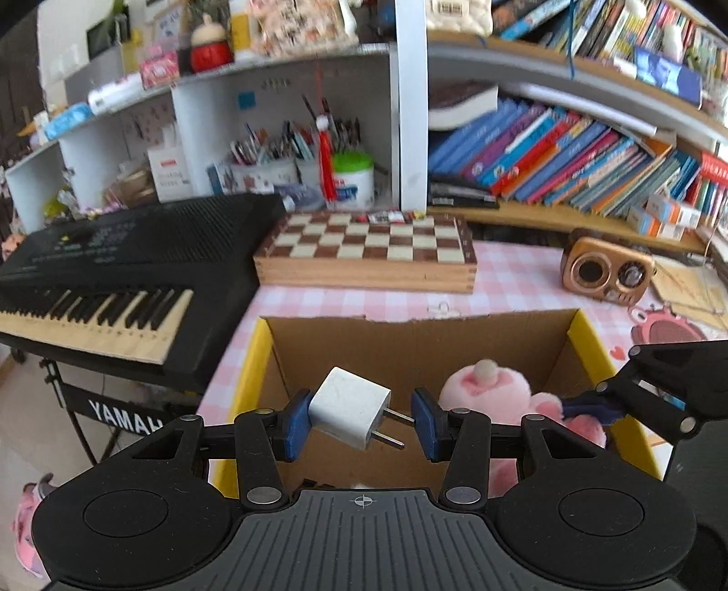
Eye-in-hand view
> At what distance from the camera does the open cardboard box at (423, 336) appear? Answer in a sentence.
The open cardboard box at (423, 336) is at a depth of 23.8 centimeters.
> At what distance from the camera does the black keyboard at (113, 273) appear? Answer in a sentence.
The black keyboard at (113, 273) is at a depth of 45.0 centimeters.
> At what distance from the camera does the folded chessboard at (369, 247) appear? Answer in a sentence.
The folded chessboard at (369, 247) is at a depth of 43.5 centimeters.
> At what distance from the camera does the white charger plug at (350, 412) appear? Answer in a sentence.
The white charger plug at (350, 412) is at a depth of 13.3 centimeters.
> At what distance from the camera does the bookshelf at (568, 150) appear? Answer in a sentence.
The bookshelf at (568, 150) is at a depth of 48.2 centimeters.
